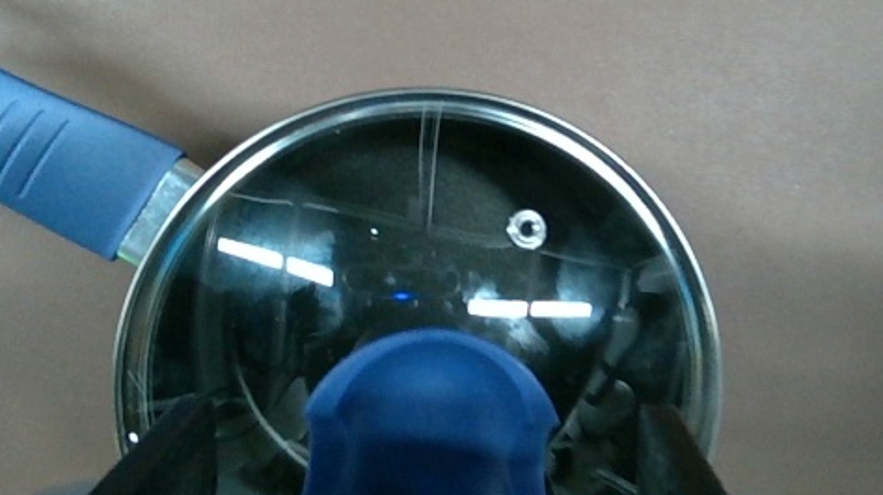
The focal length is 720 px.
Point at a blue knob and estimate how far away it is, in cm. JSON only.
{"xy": [433, 466], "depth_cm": 15.9}
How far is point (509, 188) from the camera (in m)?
0.202
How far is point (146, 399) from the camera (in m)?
0.200
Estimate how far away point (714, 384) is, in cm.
19.8
